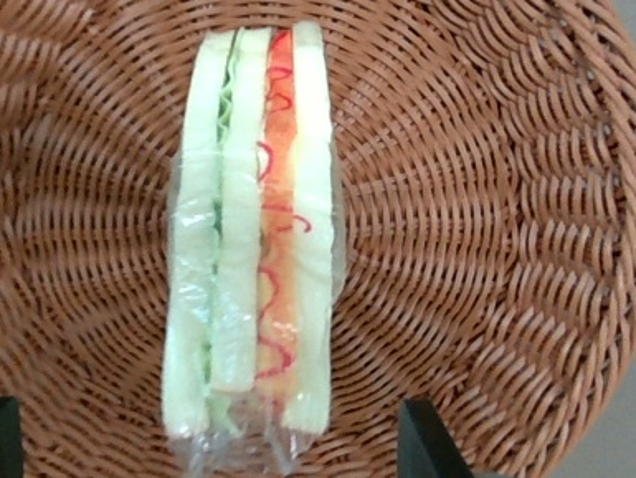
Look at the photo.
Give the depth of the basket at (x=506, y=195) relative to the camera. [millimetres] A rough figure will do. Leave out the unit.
282
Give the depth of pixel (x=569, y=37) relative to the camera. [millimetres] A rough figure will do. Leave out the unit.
227
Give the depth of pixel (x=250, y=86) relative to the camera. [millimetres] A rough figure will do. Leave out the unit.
194
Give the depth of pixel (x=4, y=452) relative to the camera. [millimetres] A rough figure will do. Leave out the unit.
137
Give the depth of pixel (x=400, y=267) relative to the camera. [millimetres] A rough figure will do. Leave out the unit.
285
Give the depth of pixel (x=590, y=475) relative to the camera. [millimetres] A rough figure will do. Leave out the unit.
335
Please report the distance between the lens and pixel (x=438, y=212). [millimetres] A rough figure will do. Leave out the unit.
279
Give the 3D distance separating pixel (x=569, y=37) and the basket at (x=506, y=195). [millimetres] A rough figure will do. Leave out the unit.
75
